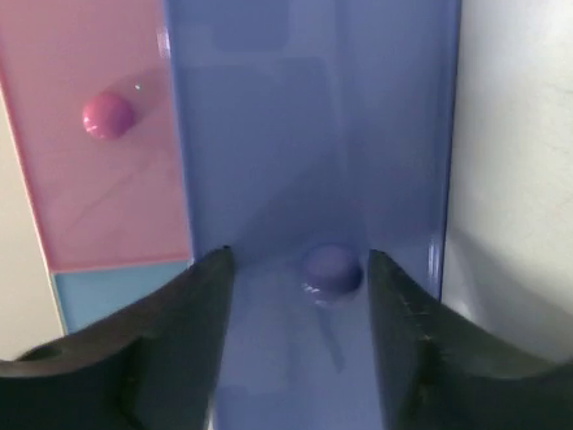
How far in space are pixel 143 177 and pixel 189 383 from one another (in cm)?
15.3

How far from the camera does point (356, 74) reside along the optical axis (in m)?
0.132

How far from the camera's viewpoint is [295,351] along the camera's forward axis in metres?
0.163

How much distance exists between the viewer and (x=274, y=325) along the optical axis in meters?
0.159

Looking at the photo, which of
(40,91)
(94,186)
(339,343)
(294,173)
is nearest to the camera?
(294,173)

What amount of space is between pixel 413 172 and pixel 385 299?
0.049 metres

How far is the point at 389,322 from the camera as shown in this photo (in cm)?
10.4

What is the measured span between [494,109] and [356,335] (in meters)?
0.083

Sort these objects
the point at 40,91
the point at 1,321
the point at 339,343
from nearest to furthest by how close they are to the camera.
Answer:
the point at 339,343
the point at 40,91
the point at 1,321

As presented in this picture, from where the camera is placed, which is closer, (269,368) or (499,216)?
(499,216)

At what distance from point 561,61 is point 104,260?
0.728 ft

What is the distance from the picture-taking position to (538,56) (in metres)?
0.098

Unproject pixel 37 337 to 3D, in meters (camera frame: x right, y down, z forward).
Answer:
(-0.332, 0.163, 0.704)

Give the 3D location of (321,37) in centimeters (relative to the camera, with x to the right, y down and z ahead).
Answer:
(0.9, -4.5, 12.7)

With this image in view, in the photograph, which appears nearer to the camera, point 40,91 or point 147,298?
point 147,298

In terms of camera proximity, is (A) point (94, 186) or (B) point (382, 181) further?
(A) point (94, 186)

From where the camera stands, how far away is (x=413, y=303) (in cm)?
10.0

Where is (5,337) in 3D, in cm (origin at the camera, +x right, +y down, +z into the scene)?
(-37.1, 16.2, 70.1)

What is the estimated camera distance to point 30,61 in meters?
0.214

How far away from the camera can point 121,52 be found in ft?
0.709

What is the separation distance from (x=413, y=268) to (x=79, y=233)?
166mm

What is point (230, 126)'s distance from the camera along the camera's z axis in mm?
135

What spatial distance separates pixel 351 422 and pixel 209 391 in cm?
7.4
